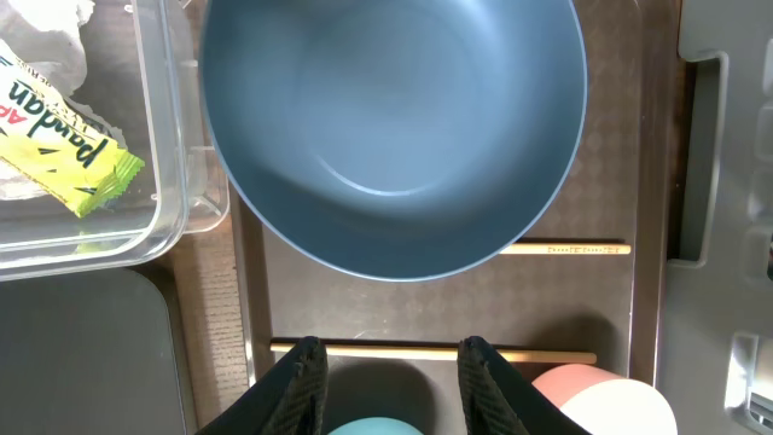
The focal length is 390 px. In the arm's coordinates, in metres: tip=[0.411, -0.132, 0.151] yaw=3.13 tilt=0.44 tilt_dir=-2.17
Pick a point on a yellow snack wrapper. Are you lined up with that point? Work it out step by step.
Yellow snack wrapper: at (57, 146)
Going straight down, the gripper lands at: (333, 264)
Error right in the picture ≈ -0.125 m
Error up in the picture ≈ 0.057 m
Picture right, in the arm's axes = (cos(yaw), sin(yaw)) = (cos(3.13), sin(3.13)) = (-1.000, 0.012)
Picture up, in the arm's axes = (-sin(yaw), cos(yaw)) = (-0.012, -1.000)
Move = error right · picture right + error up · picture up = -0.125 · (-1.000, 0.012) + 0.057 · (-0.012, -1.000) = (0.124, -0.059) m
New position = tip + move = (0.411, -0.132) + (0.124, -0.059) = (0.535, -0.191) m
Distance to move = √(0.124² + (-0.059)²) = 0.137 m
Lined up (within 0.02 m)? 0.137 ≥ 0.02, so no
